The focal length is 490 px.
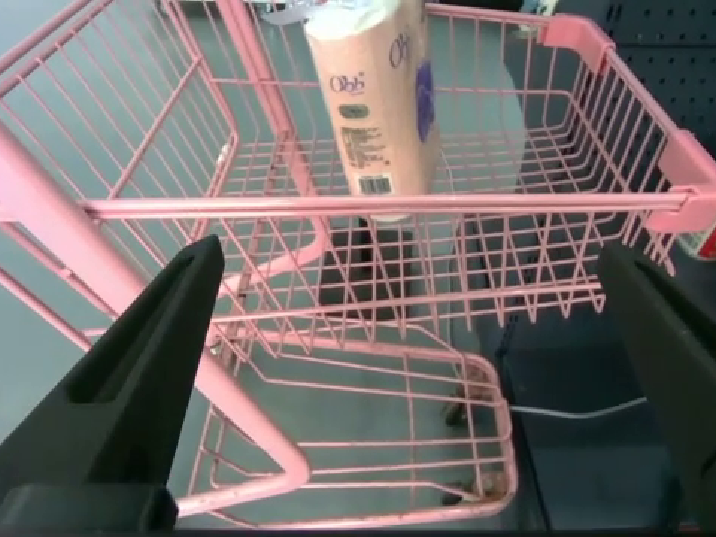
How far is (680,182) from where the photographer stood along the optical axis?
330 mm

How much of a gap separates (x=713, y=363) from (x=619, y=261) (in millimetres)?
36

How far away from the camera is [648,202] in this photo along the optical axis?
0.28 metres

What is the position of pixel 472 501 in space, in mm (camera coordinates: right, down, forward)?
(174, 355, 737)

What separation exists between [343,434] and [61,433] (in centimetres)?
87.1

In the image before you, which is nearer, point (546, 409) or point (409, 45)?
point (409, 45)

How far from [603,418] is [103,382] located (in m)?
0.89

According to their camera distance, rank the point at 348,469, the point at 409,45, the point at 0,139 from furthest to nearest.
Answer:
the point at 348,469 > the point at 409,45 > the point at 0,139

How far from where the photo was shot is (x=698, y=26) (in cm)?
53.1

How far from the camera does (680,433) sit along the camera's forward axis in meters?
0.09

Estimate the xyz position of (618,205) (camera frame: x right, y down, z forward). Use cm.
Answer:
(14.8, -3.6, 27.6)

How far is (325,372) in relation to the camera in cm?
97.5

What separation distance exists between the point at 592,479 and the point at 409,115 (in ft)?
2.18

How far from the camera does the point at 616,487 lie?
752mm

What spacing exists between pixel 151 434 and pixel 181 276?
38 millimetres

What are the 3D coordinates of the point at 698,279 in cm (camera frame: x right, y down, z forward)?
(36.8, 1.2, 51.7)

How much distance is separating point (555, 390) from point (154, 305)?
845mm

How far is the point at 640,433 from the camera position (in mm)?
805

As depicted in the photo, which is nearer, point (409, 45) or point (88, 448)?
point (88, 448)

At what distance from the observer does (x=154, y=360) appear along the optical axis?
0.299ft

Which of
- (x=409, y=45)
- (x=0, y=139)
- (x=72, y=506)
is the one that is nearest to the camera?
(x=72, y=506)

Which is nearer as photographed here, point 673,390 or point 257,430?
point 673,390

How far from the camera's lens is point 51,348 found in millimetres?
1134
